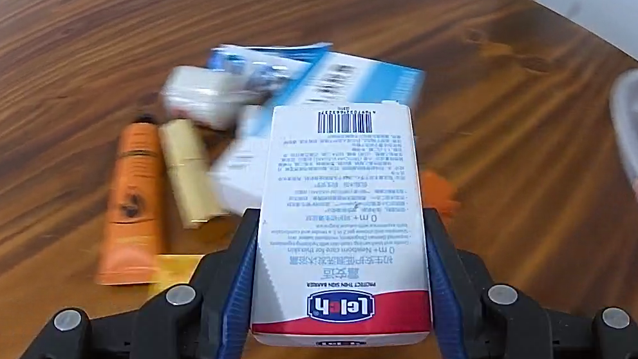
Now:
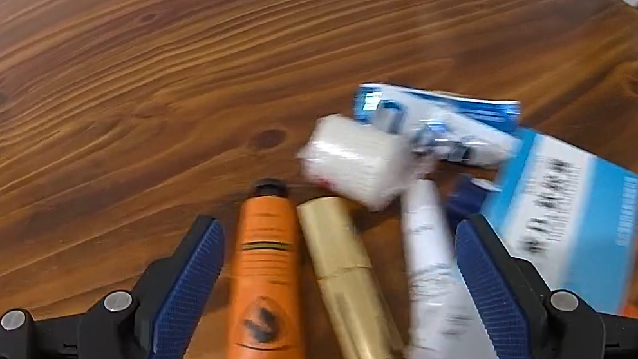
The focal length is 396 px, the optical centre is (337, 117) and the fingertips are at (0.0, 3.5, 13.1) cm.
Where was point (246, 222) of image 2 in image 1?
[122, 141]
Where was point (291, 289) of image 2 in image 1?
[153, 180]
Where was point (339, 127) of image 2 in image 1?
[188, 73]
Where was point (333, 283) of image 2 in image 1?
[177, 170]
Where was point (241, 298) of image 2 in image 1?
[116, 190]
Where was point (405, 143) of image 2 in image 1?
[233, 76]
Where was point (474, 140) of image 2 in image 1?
[290, 72]
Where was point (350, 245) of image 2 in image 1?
[189, 145]
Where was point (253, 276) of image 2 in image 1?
[124, 174]
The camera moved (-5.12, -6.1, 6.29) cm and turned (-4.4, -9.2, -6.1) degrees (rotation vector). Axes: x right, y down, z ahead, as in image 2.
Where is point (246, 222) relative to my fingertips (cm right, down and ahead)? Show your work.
Match in image 1: (122, 141)
Lens distortion: large, but it mostly cancels out here
With the camera's turn undone = (122, 141) rotated by (4.4, 9.2, 6.1) degrees = (199, 92)
Disparity in y = 92 - 222 = -130 px
Pixels from centre = 92 - 117 = -25 px
Depth = (focal length · move down - pixels from centre · move ahead) / disparity = (396 · (-6.1) - (-25) · 6.29) / (-130) = (-2415.6 - (-157.25)) / (-130) = -2258.35 / (-130) = 17.4 cm
Right of the camera ≈ -4.2 cm
Down from the camera ≈ 4.8 cm
From the fingertips = (right, down, depth) - fingertips = (-4.2, 4.8, 17.4) - (0.0, 3.5, 13.1) = (-4.2, 1.3, 4.3) cm
Between the fingers? no
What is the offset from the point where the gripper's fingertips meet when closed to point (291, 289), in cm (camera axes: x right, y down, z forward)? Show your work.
Match in image 1: (153, 180)
Lens distortion: large, but it mostly cancels out here
With the camera's turn undone = (153, 180) rotated by (4.4, 9.2, 6.1) degrees = (223, 131)
Disparity in y = 131 - 289 = -158 px
Pixels from centre = 131 - 117 = 14 px
Depth = (focal length · move down - pixels from centre · move ahead) / disparity = (396 · (-6.1) - 14 · 6.29) / (-158) = (-2415.6 - 88.06) / (-158) = -2503.66 / (-158) = 15.8 cm
Right of the camera ≈ -2.0 cm
Down from the camera ≈ 7.4 cm
From the fingertips = (right, down, depth) - fingertips = (-2.0, 7.4, 15.8) - (0.0, 3.5, 13.1) = (-2.0, 3.9, 2.7) cm
Between the fingers? no
